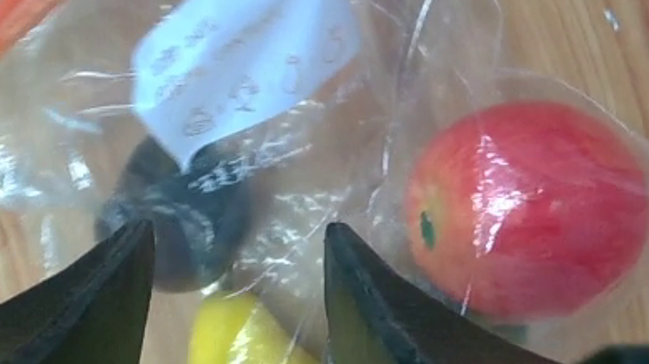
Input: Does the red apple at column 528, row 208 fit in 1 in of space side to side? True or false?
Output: False
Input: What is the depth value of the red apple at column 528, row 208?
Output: Approximately 20.4 cm
